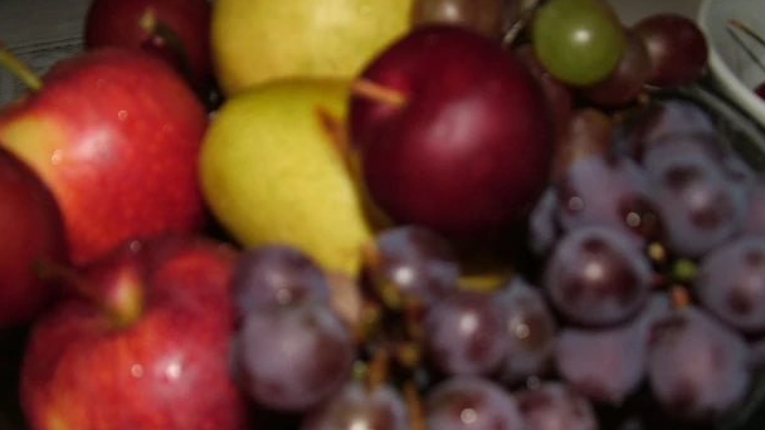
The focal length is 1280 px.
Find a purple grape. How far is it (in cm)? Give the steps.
Position in the image: (293, 355)
Edge pixels: (235, 372), (352, 338)
Apparent size = sqrt((352 - 235)^2 + (372 - 338)^2) = 122 px
Physical size: about 2.4 cm
Depth = focal length * physical size / apparent size = 1280 * 2.4 / 122 = 25.2 cm
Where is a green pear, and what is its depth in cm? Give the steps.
Position in the image: (287, 171)
Edge pixels: (247, 91), (345, 272)
Apparent size = sqrt((345 - 247)^2 + (272 - 91)^2) = 206 px
Physical size: about 5.2 cm
Depth = focal length * physical size / apparent size = 1280 * 5.2 / 206 = 32.3 cm
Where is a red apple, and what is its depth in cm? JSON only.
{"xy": [140, 374], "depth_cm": 28.7}
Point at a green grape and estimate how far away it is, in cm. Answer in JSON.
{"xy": [578, 37], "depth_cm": 29.6}
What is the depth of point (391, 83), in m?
0.28
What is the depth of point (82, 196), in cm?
32.1
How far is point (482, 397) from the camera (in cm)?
25.2
